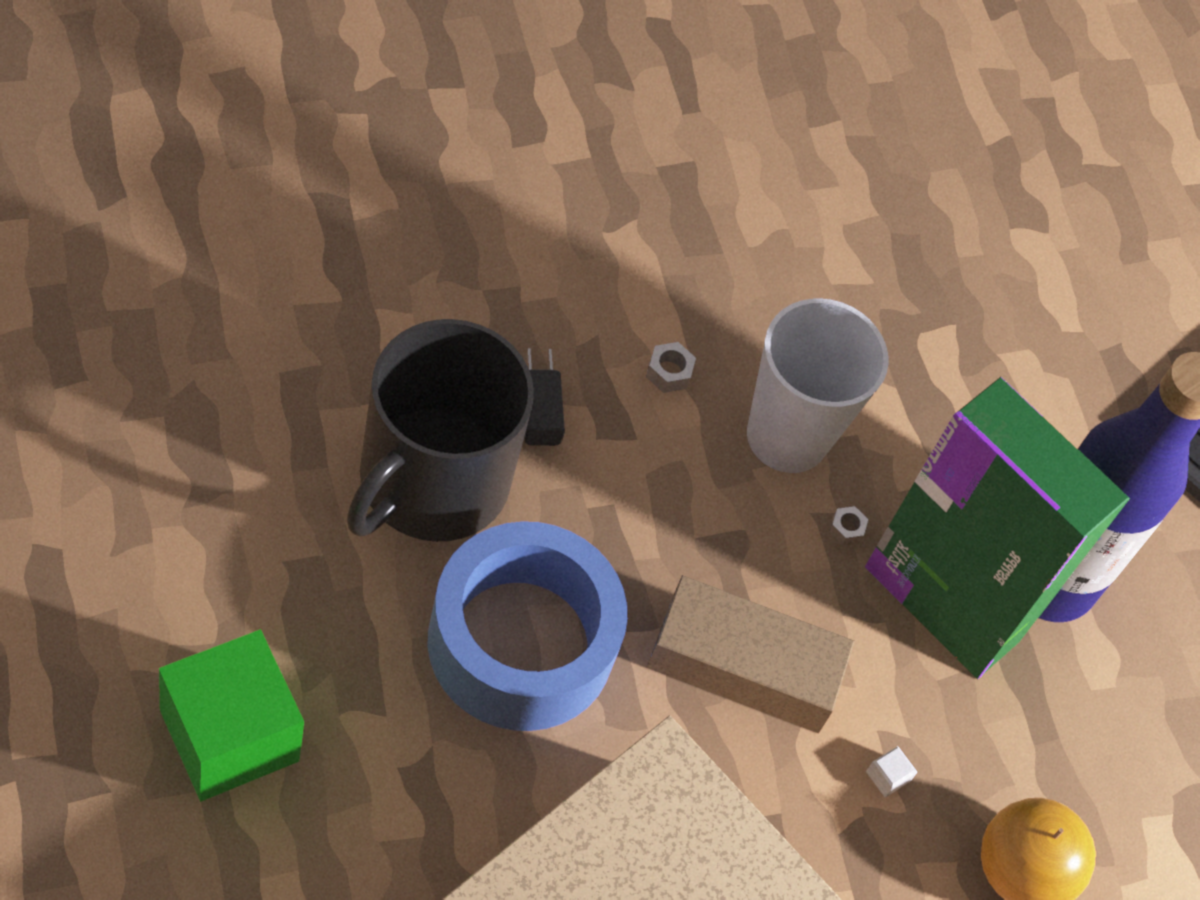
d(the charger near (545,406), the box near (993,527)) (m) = 0.28
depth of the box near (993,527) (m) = 1.21
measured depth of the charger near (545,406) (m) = 1.33
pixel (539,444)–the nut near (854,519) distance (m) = 0.19
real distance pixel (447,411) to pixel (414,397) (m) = 0.03
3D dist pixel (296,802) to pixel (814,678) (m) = 0.29
